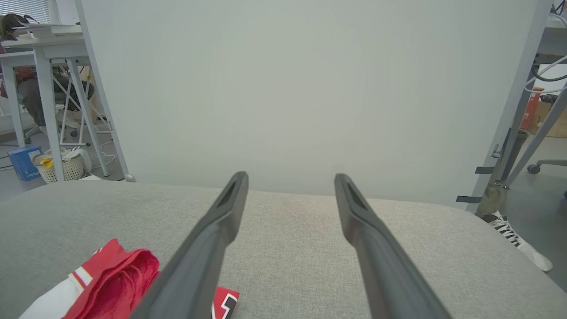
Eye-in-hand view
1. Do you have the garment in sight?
Yes.
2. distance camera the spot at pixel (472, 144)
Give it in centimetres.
52.1cm.
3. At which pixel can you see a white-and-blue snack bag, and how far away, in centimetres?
Not in view.
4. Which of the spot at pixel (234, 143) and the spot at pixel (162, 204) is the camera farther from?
The spot at pixel (234, 143).
